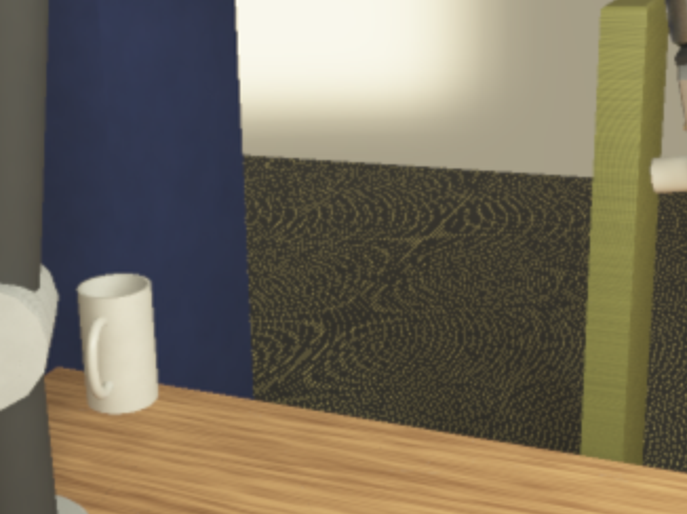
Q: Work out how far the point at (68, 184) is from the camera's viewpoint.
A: 60.2 in
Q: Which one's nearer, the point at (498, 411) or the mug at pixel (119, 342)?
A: The mug at pixel (119, 342)
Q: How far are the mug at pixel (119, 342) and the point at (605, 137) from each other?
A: 33.0 in
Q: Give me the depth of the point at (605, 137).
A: 57.3 in
